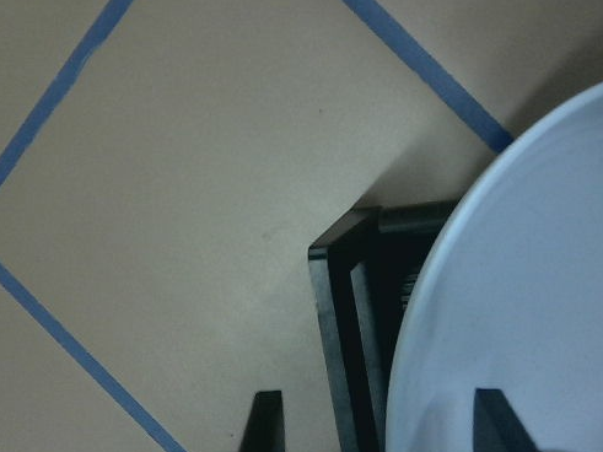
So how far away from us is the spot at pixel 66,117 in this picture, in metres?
0.291 m
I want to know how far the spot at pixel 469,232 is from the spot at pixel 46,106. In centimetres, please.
22.7 cm
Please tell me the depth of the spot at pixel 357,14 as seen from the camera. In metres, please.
0.243 m
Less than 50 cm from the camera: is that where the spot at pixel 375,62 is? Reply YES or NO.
YES
